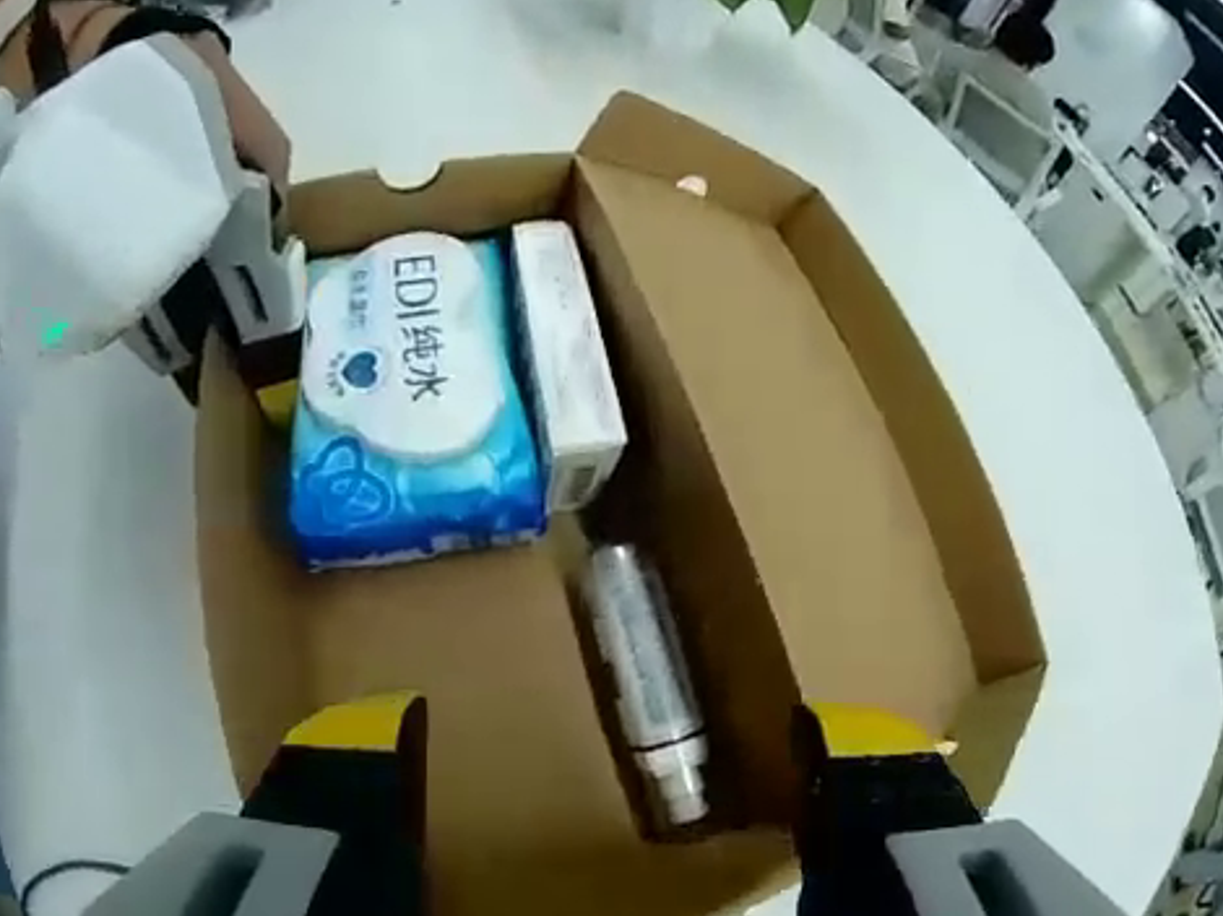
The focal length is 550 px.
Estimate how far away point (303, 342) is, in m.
0.190
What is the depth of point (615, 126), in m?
0.221
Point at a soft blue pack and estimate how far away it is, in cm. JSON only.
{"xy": [415, 464], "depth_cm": 18.6}
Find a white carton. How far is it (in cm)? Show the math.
Pixel: (578, 407)
Endpoints: (528, 370), (605, 357)
Span in pixels = sqrt((605 - 528)^2 + (370 - 357)^2) = 78 px
Real span ≈ 3.0 cm
Depth = focal length * real span / span in pixels = 550 * 3.0 / 78 = 21.2 cm
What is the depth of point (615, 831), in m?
0.189
